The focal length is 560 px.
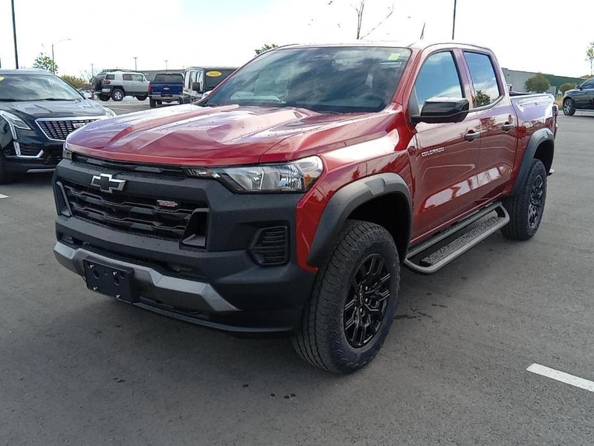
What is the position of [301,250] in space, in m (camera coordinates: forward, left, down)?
(2.60, -0.02, 0.13)

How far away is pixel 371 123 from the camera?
124 inches

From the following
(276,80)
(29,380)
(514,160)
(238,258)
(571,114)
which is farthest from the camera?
(571,114)

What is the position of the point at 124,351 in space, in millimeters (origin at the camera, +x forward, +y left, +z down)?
(3340, 1021, 760)

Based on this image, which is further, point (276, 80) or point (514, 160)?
point (514, 160)

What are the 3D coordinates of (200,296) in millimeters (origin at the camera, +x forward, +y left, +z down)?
(2568, 442, 335)

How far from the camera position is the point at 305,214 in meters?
2.59

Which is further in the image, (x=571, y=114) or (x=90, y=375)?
(x=571, y=114)

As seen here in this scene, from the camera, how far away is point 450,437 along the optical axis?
257 cm

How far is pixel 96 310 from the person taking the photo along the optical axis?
3.90 meters

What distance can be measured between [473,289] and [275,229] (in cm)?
238

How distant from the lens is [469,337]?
356cm

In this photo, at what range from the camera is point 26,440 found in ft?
8.27

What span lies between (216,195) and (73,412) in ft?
4.19

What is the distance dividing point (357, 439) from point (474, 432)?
0.55 metres

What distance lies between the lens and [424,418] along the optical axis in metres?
2.70

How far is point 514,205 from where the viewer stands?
17.6 ft

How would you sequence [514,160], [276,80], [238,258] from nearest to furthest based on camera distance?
[238,258], [276,80], [514,160]

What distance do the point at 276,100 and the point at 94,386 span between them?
214 centimetres

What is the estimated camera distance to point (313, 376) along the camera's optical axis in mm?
3096

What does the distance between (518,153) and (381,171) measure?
2560 millimetres

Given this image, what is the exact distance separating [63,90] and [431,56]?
24.0 feet

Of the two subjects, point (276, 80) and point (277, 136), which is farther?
point (276, 80)
